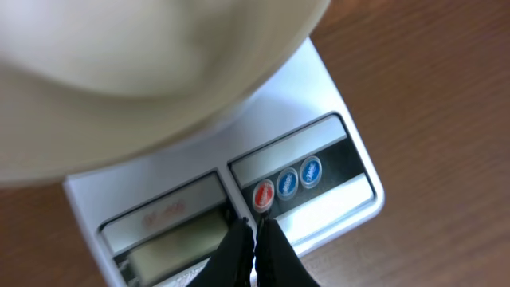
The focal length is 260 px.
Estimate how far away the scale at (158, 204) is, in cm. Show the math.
Actual span: about 15.3 cm
Opposite edges: (97, 263), (352, 121)
Span in the image = sqrt((352 - 97)^2 + (263 - 121)^2) = 292 px
Depth = focal length * actual span / span in the image = 260 * 15.3 / 292 = 13.6 cm
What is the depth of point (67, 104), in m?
0.109
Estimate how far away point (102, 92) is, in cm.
12.2
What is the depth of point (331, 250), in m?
0.154
